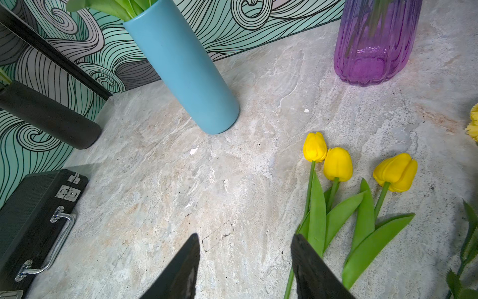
**Question:** lateral offset of the fuzzy green stem at column 387, row 184 from the gripper fingers? Roughly is fine. Tell me briefly.
**Answer:** 173mm to the right or so.

**Question:** I need to line up with the yellow tulip at column 314, row 144. How far sideways? Roughly is fine. Tell me briefly.
**Answer:** 104mm to the right, roughly.

**Question:** How much approach distance remains between the fingertips and the purple vase at column 376, row 37? Roughly is fine. Tell me briefly.
**Answer:** I'd say 215mm.

**Question:** The gripper should point straight at the blue vase at column 160, row 30. How far must it move in each in-plane direction? Roughly is fine. Tell me briefly.
**Answer:** Slide 112mm to the left and 119mm up.

